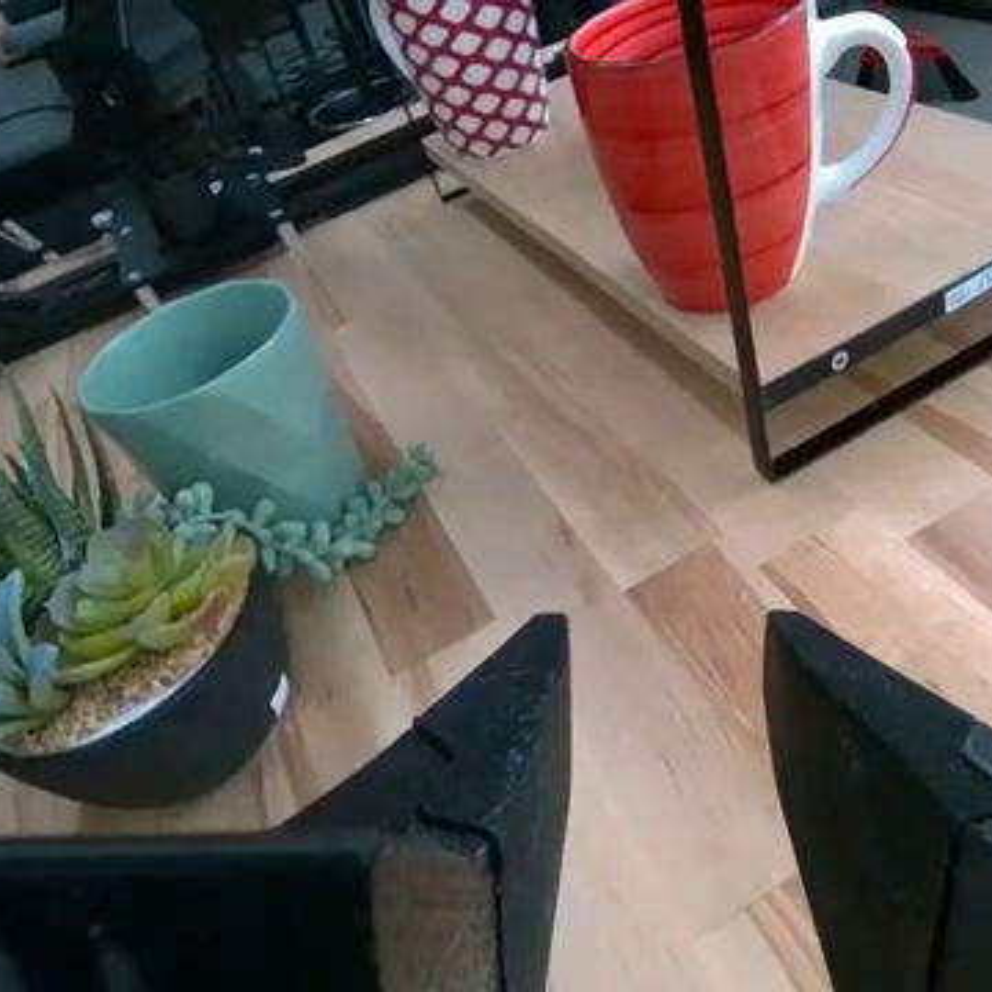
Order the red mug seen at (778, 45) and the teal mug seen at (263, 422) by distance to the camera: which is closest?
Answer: The red mug.
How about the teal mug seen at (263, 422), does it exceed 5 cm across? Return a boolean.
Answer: true
